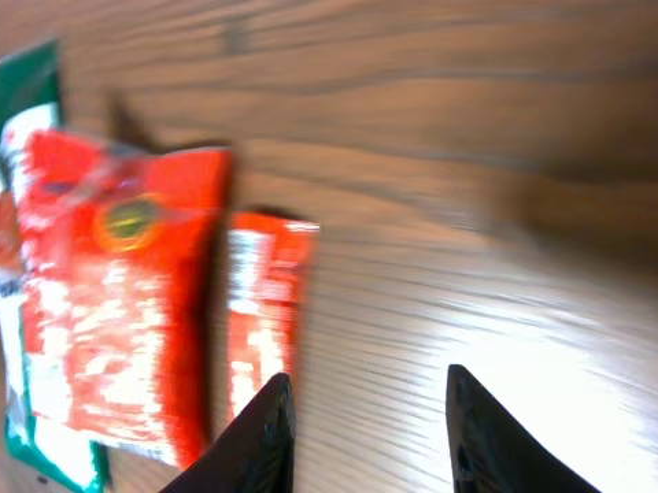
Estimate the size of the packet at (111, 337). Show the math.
Actual size ~ 14.0 cm
Endpoints: (103, 443), (127, 148)
Size in pixels = sqrt((127 - 103)**2 + (443 - 148)**2) = 296 px
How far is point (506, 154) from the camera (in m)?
0.127
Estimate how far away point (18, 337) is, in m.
0.319
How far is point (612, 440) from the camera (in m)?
0.120
